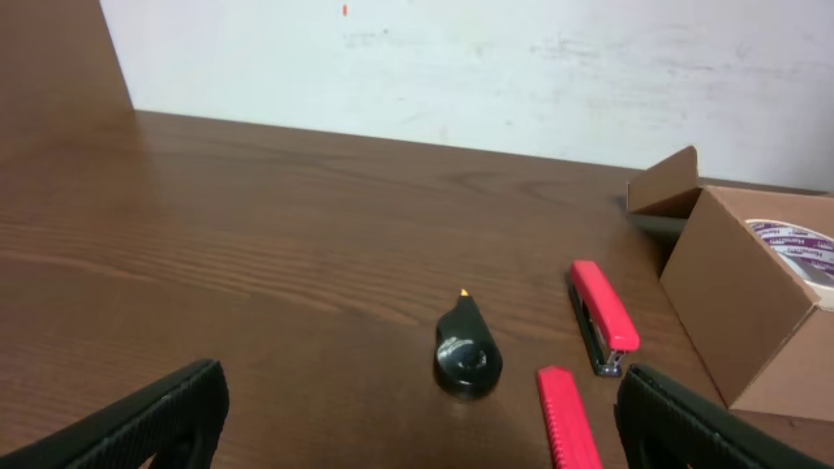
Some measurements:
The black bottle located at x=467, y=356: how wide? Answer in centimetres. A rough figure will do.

4 cm

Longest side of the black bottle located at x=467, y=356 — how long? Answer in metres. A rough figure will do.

0.06 m

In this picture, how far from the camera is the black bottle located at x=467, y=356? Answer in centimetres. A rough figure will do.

28 cm

